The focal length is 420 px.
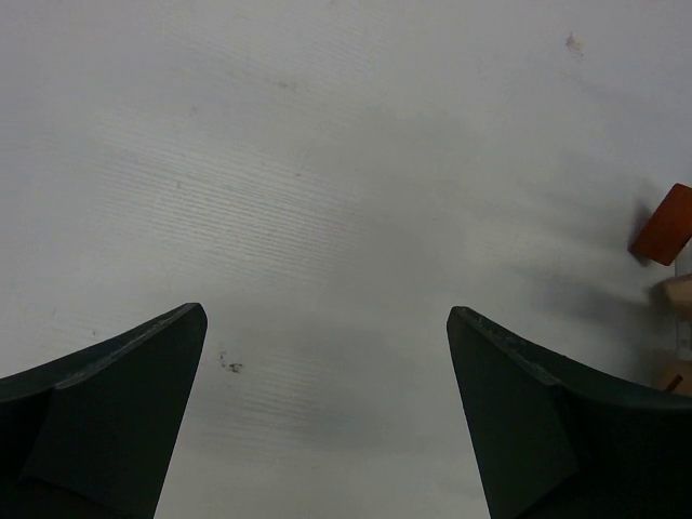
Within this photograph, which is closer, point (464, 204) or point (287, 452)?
point (287, 452)

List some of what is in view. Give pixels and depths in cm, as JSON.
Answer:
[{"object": "pale block", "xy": [679, 297], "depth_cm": 33.2}, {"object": "red-brown block", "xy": [662, 225], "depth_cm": 32.4}]

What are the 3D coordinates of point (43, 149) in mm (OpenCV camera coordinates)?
(-172, -67, 241)

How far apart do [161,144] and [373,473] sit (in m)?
0.25

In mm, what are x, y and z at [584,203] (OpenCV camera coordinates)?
(193, -50, 333)

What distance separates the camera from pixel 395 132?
0.966 feet

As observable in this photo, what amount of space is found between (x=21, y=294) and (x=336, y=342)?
0.19m

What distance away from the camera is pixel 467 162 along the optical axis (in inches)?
12.12

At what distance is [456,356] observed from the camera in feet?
0.46

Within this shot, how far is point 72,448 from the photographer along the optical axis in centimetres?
7.8

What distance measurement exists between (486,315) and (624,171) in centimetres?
17.4

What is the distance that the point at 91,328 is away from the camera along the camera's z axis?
246mm

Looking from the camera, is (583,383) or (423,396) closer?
(583,383)

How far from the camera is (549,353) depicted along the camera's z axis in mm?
99

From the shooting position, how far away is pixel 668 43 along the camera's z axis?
0.36m

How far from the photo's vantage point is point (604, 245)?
0.34 m

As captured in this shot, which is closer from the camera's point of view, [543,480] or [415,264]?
[543,480]

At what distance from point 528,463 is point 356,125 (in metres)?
0.24
